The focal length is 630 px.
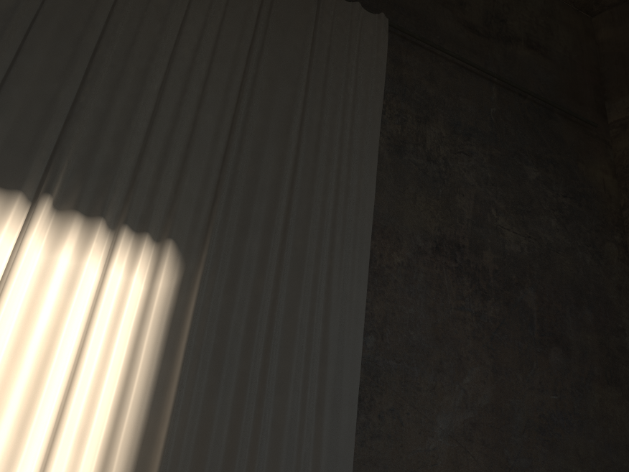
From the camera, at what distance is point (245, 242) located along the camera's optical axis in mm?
5832

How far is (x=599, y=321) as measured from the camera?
7574mm

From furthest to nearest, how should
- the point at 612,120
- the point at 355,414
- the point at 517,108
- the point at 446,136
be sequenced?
the point at 612,120
the point at 517,108
the point at 446,136
the point at 355,414

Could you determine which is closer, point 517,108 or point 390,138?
point 390,138

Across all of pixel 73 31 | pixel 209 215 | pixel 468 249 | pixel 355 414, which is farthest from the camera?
pixel 468 249

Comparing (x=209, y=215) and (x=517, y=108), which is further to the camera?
(x=517, y=108)

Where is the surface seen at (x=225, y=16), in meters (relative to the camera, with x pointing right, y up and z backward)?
(-0.96, 2.35, -7.21)

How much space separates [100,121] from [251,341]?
242 cm

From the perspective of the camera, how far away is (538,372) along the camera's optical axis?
22.1 feet

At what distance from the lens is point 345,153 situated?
273 inches

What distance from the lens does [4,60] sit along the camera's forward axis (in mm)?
5826

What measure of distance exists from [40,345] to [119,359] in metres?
0.57

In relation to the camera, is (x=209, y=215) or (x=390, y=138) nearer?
(x=209, y=215)

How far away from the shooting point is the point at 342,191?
262 inches

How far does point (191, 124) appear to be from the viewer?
6.32 meters

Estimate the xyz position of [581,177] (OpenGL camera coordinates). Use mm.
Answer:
(3746, 818, -8904)

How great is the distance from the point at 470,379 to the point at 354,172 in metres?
2.51

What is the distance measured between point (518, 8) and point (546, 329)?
5.71m

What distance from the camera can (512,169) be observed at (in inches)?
328

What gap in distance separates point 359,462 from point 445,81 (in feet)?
17.6

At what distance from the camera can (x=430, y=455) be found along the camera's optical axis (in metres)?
5.67

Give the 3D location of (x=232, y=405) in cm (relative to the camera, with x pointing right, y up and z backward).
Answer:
(-67, -136, -499)

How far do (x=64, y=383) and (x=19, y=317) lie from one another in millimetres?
596
